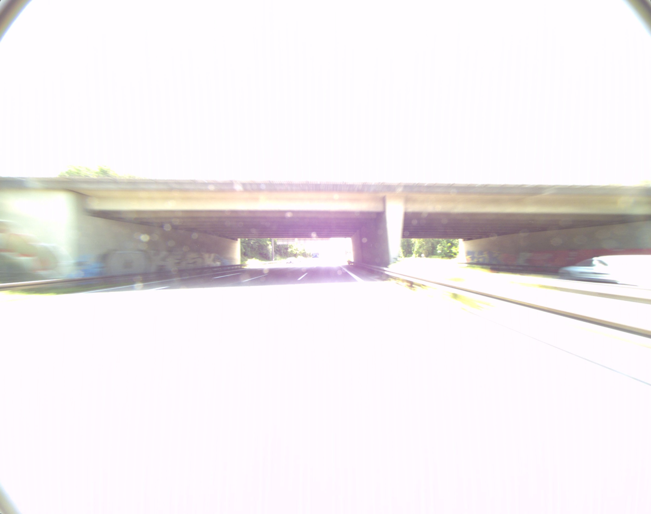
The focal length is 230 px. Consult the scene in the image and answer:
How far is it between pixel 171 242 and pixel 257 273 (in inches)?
371

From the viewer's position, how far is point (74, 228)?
48.0 feet

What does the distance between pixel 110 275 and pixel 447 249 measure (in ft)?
282

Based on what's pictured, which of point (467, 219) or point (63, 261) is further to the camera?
point (467, 219)

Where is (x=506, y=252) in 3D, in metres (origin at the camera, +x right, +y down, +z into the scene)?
(26.01, -0.95, 33.12)

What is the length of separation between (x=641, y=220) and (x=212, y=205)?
3533cm

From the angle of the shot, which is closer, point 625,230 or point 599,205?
point 599,205

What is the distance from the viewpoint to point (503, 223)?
23235 millimetres

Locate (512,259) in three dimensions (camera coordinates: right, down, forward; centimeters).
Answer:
(2600, 2, 3195)

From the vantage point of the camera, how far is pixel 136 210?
51.5ft

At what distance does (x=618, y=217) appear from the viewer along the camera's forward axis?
2047cm

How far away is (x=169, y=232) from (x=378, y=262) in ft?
69.3

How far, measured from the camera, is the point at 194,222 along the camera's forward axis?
941 inches

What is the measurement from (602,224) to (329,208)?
27634mm

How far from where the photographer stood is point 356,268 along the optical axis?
89.6 ft

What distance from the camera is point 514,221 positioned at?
2305 cm

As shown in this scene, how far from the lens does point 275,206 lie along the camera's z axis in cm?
1620

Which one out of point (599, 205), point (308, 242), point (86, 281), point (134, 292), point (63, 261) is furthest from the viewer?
point (308, 242)

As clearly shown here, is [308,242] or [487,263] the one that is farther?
[308,242]

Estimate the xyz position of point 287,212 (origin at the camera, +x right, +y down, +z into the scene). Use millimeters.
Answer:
(-2794, -3387, 16453)

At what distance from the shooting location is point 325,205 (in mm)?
16388

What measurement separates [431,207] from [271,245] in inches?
2209

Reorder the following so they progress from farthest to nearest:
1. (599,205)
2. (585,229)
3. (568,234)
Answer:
(568,234)
(585,229)
(599,205)
